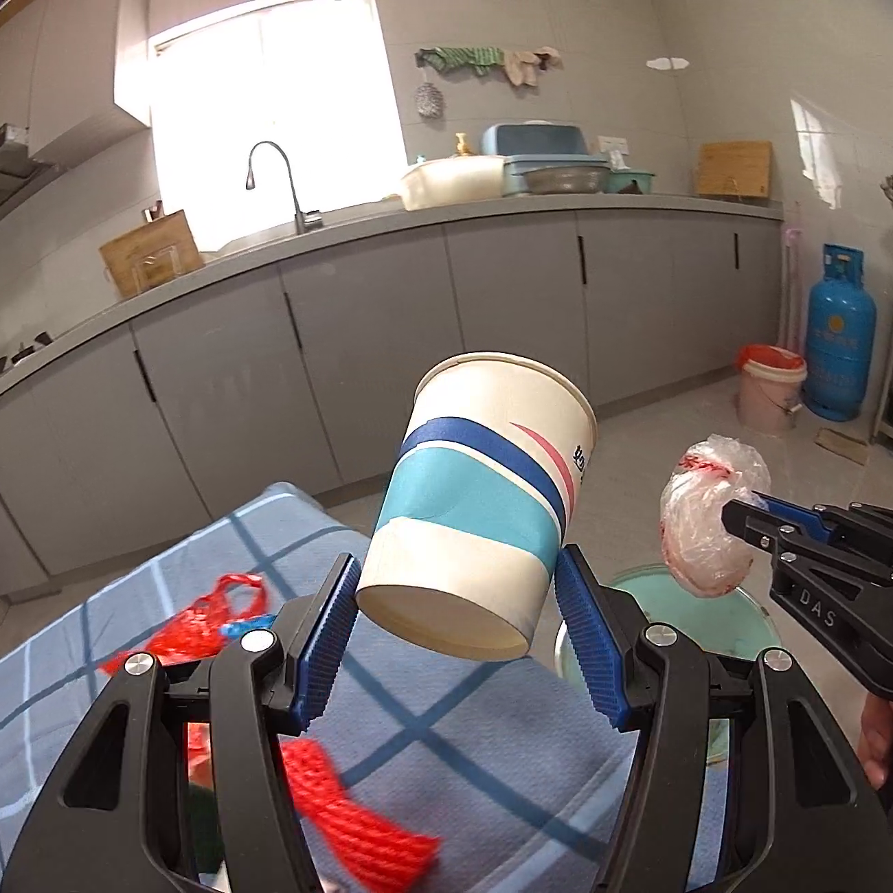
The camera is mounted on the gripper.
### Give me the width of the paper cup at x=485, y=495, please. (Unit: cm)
5.4 cm

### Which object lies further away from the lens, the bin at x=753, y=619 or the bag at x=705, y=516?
The bin

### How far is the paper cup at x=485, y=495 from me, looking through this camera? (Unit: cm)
11.1 cm

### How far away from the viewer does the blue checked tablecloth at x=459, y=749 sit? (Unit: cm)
18.7 cm

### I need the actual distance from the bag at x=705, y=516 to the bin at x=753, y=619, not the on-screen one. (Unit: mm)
239 mm

